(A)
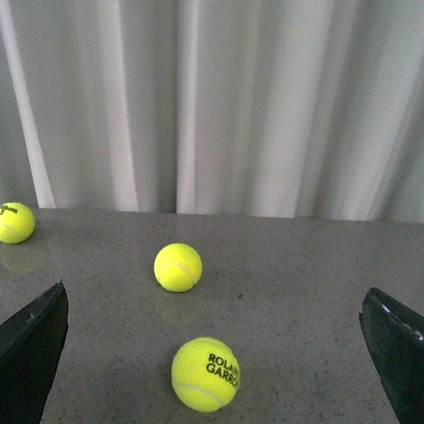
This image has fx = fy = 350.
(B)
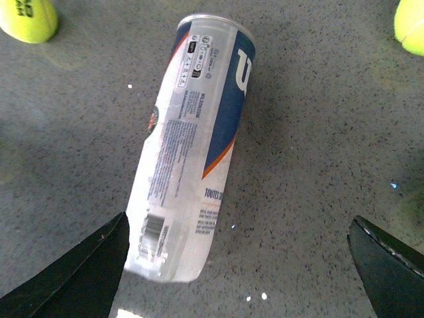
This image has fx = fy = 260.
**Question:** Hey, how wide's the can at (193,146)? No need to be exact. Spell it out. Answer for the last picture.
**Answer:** seven centimetres

